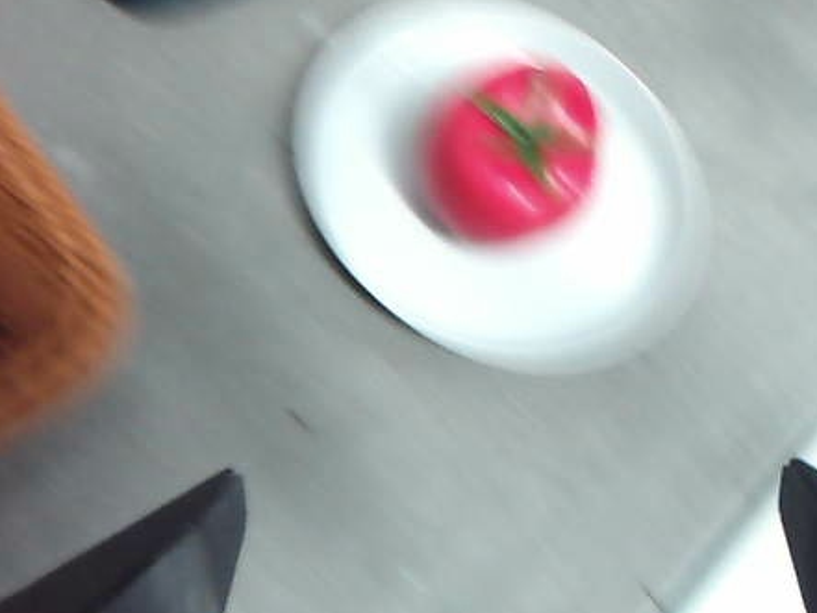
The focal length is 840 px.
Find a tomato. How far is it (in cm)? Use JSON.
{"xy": [512, 149], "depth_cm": 35.3}
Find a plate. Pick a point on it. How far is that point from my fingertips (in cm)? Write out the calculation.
Where the fingertips would meet: at (522, 488), depth ~ 12.3 cm
Plate: at (623, 273), depth ~ 39.4 cm
Forward = object depth - fingertip depth = 39.4 - 12.3 = 27.1 cm
Right of the fingertips ~ 4.9 cm
Down from the fingertips ~ -3.6 cm
Distance = sqrt(forward**2 + right**2 + down**2) = sqrt(27.1**2 + 4.9**2 + (-3.6)**2) = 27.8 cm
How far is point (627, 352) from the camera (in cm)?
38.2
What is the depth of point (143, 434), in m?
0.298
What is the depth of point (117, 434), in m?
0.295
